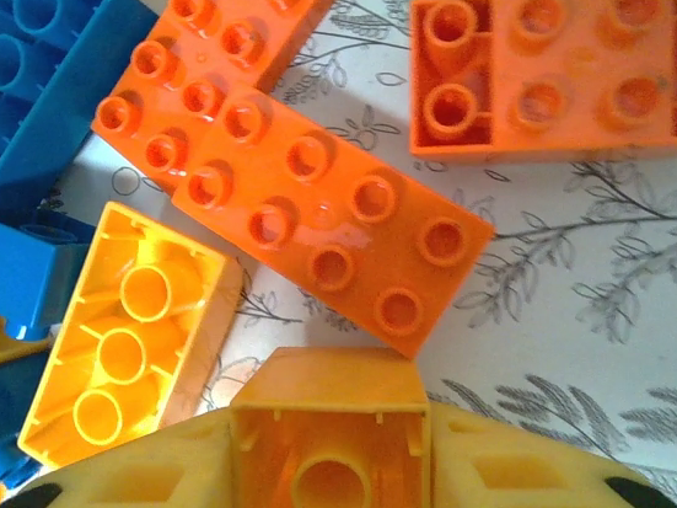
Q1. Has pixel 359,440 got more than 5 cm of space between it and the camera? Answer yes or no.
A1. yes

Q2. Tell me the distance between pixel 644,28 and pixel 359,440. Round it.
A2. approx. 9 cm

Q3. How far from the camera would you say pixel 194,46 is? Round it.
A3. approx. 11 cm

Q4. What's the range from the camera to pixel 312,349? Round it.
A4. approx. 12 cm

